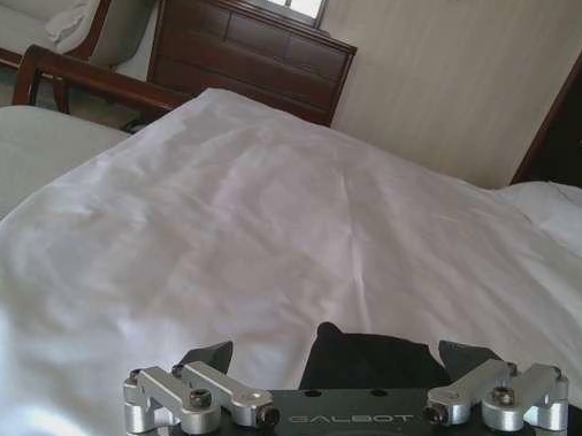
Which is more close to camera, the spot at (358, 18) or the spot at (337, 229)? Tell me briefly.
Closer: the spot at (337, 229)
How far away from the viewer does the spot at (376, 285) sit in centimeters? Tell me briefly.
Roughly 56 cm from the viewpoint.
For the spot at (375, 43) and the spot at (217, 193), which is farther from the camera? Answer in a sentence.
The more distant is the spot at (375, 43).
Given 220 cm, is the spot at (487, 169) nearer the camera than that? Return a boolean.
false
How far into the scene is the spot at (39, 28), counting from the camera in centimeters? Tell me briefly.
About 265 cm.
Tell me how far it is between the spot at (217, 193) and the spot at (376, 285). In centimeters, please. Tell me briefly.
About 28 cm apart.
